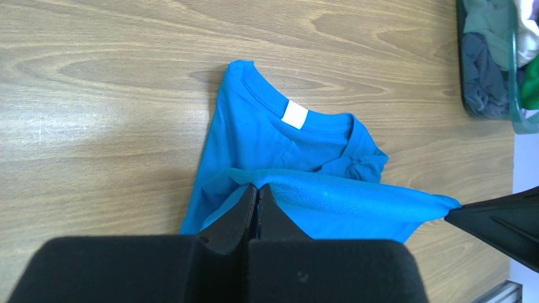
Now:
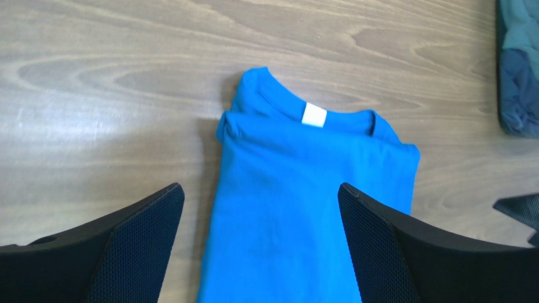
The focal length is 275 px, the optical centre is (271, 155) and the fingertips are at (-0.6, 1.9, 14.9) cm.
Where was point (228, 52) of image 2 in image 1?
[182, 39]
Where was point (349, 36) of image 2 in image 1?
[309, 22]
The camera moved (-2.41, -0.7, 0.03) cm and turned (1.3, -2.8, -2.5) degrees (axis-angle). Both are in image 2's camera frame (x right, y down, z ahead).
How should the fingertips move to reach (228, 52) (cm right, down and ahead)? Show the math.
Same point in image 1: (182, 39)
Lens distortion: small
With the camera's turn undone = (182, 39) rotated by (-1.3, 2.8, 2.5) degrees = (202, 44)
Parallax in x = 202 - 228 = -26 px
Pixels from centre = 202 - 271 = -69 px
Depth = (focal length × move right - pixels from centre × move ahead) / parallax = (275 × (-2.41) - (-69) × 0.03) / (-26) = (-662.75 - (-2.07)) / (-26) = -660.68 / (-26) = 25.4 cm
Right of the camera = (x - centre x) × depth / focal length = (228 - 271) × 25.4 / 275 = -4.0 cm
Down from the camera = (y - centre y) × depth / focal length = (52 - 155) × 25.4 / 275 = -9.5 cm
Offset = (right, down, depth) - fingertips = (-4.0, -9.5, 25.4) - (-0.6, 1.9, 14.9) = (-3.4, -11.4, 10.5) cm
Between the fingers? no
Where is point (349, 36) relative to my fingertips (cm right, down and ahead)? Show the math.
Same point in image 1: (309, 22)
Lens distortion: small
With the camera's turn undone = (309, 22) rotated by (-1.3, 2.8, 2.5) degrees = (328, 31)
Parallax in x = 328 - 349 = -21 px
Pixels from centre = 328 - 271 = 57 px
Depth = (focal length × move right - pixels from centre × move ahead) / parallax = (275 × (-2.41) - 57 × 0.03) / (-21) = (-662.75 - 1.71) / (-21) = -664.46 / (-21) = 31.6 cm
Right of the camera ≈ 9.2 cm
Down from the camera ≈ -13.8 cm
Offset = (right, down, depth) - fingertips = (9.2, -13.8, 31.6) - (-0.6, 1.9, 14.9) = (9.8, -15.7, 16.7) cm
Between the fingers? no
